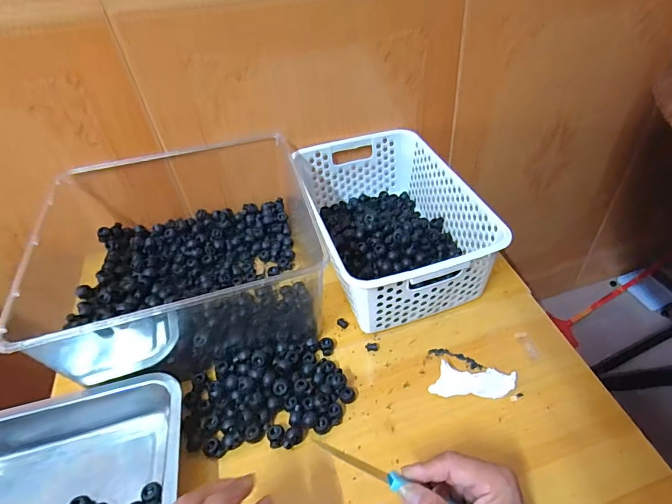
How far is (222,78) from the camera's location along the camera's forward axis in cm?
57.9

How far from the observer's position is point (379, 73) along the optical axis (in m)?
0.625

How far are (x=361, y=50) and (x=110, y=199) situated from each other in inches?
16.47

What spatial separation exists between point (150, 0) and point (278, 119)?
19.5 centimetres

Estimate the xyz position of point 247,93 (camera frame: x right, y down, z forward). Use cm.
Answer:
(-11.8, -21.7, 59.4)

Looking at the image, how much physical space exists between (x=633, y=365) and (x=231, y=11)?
1.450 meters

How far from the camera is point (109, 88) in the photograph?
55.8 centimetres

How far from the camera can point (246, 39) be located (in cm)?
56.1

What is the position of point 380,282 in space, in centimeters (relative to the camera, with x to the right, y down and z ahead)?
(5.0, 3.3, 45.8)

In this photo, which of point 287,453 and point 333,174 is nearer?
point 287,453

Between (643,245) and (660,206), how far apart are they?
0.613ft

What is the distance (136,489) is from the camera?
0.423 metres

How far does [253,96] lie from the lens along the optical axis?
597mm

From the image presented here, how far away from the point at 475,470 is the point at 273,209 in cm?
47.7

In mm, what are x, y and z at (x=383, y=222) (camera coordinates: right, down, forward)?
(70, -42, 599)

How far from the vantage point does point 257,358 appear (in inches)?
19.27

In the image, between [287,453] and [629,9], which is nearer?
[287,453]

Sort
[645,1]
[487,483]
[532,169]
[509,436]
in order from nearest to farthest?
[487,483] → [509,436] → [645,1] → [532,169]

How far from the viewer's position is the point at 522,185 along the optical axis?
33.37 inches

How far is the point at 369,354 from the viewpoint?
0.510 m

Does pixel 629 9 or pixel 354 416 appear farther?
pixel 629 9

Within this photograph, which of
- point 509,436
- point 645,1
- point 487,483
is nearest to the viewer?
point 487,483

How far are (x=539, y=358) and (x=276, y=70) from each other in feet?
1.653
